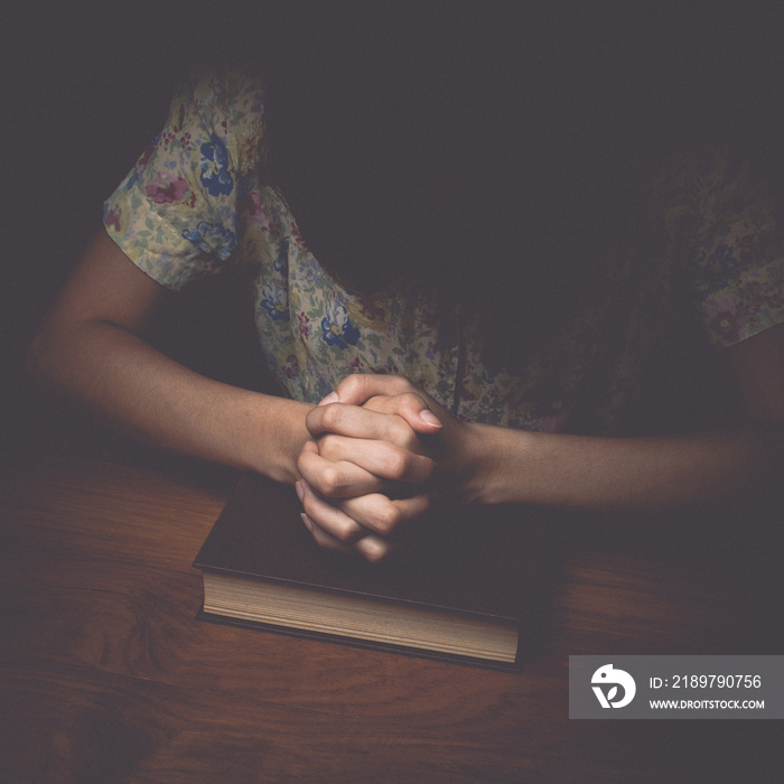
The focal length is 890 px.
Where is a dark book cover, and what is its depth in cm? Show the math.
Location: (409, 575)
Opposite edges: (207, 538), (550, 581)
Apparent size = sqrt((550 - 207)**2 + (581 - 538)**2) = 346 px
Real size ~ 16.0 cm
Depth = focal length * real size / apparent size = 890 * 16.0 / 346 = 41.2 cm
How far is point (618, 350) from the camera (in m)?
0.587
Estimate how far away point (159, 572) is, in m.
0.424
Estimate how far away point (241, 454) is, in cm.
49.9
